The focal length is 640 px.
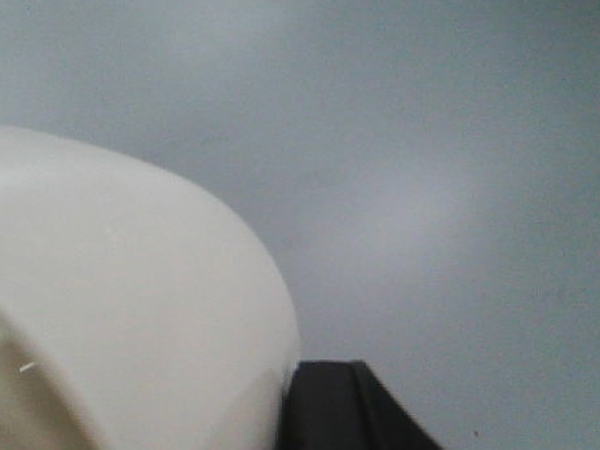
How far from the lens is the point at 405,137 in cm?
116.4

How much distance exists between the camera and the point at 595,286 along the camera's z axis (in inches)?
50.51

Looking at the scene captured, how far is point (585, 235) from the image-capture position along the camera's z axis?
1.357 m

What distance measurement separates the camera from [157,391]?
0.284 feet

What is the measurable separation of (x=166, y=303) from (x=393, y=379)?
1106mm

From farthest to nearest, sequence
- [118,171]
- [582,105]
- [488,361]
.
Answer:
[582,105]
[488,361]
[118,171]

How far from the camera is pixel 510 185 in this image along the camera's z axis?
1443 mm

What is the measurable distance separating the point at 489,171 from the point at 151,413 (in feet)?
4.805

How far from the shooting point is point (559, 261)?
4.322 ft

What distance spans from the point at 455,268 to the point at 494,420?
314mm

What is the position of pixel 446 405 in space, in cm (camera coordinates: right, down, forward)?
(25.5, 31.6, 113.6)

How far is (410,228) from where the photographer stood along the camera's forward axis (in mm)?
1283

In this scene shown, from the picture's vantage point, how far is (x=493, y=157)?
149.6cm

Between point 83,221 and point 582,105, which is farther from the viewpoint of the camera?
point 582,105

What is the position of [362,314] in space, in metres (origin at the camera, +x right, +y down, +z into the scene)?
(0.120, 0.173, 1.235)

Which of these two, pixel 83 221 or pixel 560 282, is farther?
pixel 560 282

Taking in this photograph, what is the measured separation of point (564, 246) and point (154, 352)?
4.483 feet

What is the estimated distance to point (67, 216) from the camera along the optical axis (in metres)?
0.113

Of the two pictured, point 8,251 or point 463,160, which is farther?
point 463,160

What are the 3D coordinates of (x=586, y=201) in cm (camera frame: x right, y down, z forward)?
(60.7, -5.0, 141.2)

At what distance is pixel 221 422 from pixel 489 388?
3.766ft

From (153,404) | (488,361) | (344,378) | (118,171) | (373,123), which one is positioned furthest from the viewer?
(488,361)
